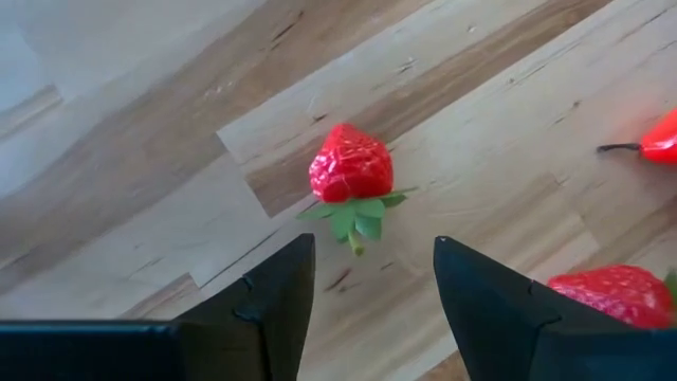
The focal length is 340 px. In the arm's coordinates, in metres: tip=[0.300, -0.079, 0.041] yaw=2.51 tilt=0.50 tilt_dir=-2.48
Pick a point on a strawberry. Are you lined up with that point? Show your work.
Strawberry: pixel (351, 165)
Going straight down, the gripper lands at: (353, 249)
Error right in the picture: about -0.005 m
Error up in the picture: about 0.029 m
Picture right, in the arm's axes = (cos(yaw), sin(yaw)) = (cos(2.51), sin(2.51)) = (-0.807, 0.590)
Picture up, in the arm's axes = (-sin(yaw), cos(yaw)) = (-0.590, -0.807)
Move = error right * picture right + error up * picture up = -0.005 * (-0.807, 0.590) + 0.029 * (-0.590, -0.807) = (-0.013, -0.026) m
New position = tip + move = (0.300, -0.079) + (-0.013, -0.026) = (0.287, -0.105) m
Distance to move = sqrt((-0.013)^2 + (-0.026)^2) = 0.029 m
Lined up (within 0.02 m)? 0.029 >= 0.02, so no
